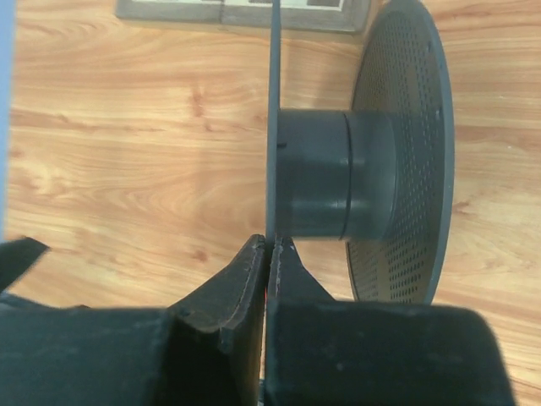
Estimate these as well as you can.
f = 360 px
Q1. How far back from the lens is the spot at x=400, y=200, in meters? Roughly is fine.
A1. 0.17 meters

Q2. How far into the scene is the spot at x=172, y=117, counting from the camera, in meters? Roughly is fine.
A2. 0.41 meters

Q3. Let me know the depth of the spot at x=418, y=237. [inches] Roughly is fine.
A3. 6 inches

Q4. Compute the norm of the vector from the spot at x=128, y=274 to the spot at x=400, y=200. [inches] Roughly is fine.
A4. 15 inches

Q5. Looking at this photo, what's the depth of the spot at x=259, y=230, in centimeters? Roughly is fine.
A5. 38 centimeters

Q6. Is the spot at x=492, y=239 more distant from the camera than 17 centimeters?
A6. Yep

